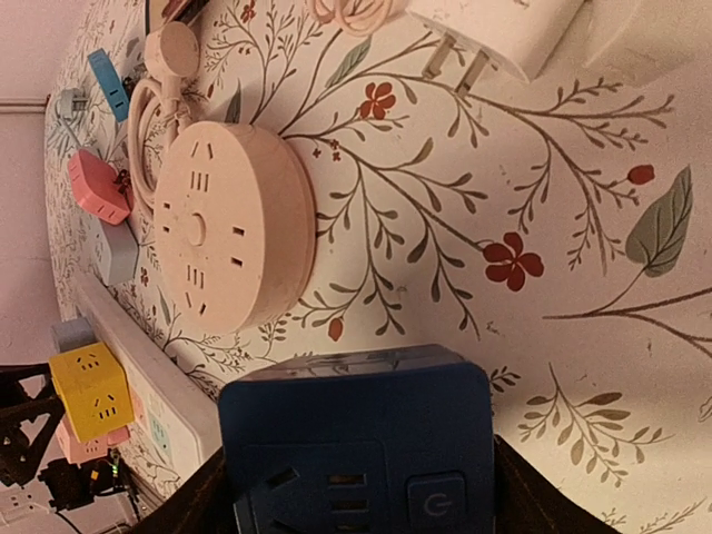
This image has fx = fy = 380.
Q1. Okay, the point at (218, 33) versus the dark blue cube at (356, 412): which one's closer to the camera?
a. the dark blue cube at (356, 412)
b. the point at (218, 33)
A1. a

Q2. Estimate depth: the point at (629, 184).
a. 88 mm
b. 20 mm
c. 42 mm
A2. a

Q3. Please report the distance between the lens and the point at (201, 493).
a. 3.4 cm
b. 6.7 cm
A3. b

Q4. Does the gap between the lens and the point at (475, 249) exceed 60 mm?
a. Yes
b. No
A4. a

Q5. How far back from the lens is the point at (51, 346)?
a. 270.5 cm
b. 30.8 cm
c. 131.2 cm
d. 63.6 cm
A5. d

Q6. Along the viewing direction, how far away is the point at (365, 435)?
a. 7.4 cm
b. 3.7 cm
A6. a

